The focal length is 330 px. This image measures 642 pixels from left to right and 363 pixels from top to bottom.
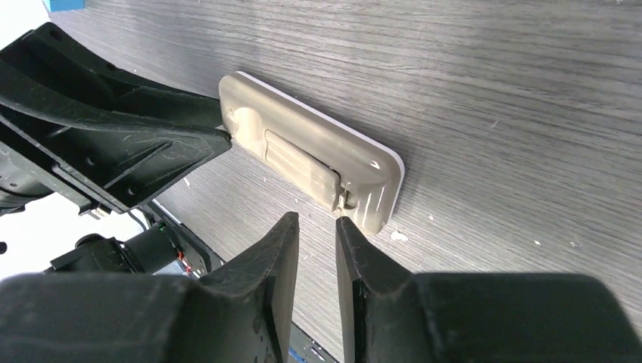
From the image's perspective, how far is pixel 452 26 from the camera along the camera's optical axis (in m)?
0.12

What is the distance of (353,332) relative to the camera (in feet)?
0.22

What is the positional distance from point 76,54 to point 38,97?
0.171 feet

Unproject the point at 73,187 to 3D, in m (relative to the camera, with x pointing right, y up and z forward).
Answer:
(-0.149, -0.003, 0.194)

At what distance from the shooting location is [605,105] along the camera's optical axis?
0.10 meters

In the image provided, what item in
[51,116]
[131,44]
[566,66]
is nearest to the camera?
[566,66]

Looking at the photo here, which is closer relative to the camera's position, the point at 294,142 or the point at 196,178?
the point at 294,142

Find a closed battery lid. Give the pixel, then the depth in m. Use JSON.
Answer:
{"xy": [299, 163], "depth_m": 0.176}

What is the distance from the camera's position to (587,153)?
0.345ft

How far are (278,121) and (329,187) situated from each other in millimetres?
46

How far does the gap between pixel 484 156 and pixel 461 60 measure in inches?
1.49

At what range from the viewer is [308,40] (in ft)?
0.53

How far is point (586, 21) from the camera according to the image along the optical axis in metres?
0.09

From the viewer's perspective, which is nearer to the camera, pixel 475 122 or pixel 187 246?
pixel 475 122

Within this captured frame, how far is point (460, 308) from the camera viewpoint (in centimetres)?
3.2

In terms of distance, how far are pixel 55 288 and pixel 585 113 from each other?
0.435 feet

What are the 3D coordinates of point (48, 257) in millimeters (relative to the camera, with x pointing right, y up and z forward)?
(-563, -154, 664)

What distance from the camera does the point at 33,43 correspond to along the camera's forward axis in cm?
18.8
